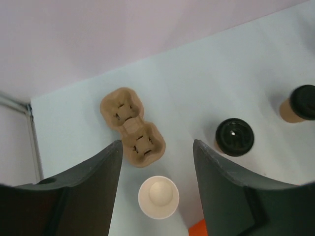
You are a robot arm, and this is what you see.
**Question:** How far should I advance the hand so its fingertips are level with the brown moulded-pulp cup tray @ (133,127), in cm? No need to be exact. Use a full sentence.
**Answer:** To be level with the brown moulded-pulp cup tray @ (133,127), the gripper must still advance 22 cm.

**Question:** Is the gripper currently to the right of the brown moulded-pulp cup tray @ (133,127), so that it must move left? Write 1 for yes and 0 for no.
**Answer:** 1

